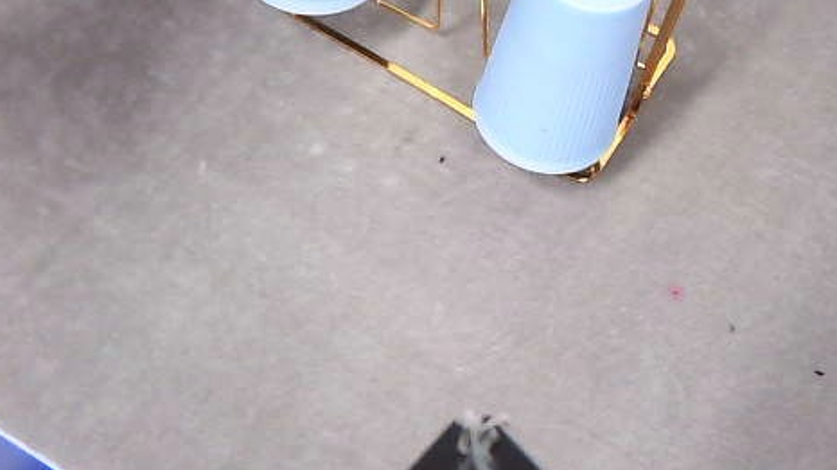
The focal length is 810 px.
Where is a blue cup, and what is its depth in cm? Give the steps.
Pixel: (561, 67)
Edge pixels: (501, 24), (632, 68)
Apparent size = √((632 − 501)² + (68 − 24)²) = 138 px
True size ≈ 6.6 cm
Depth = focal length × true size ÷ apparent size = 810 × 6.6 ÷ 138 = 38.7 cm
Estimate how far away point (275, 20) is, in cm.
50.9
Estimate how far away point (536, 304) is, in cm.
45.7
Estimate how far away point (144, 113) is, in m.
0.476
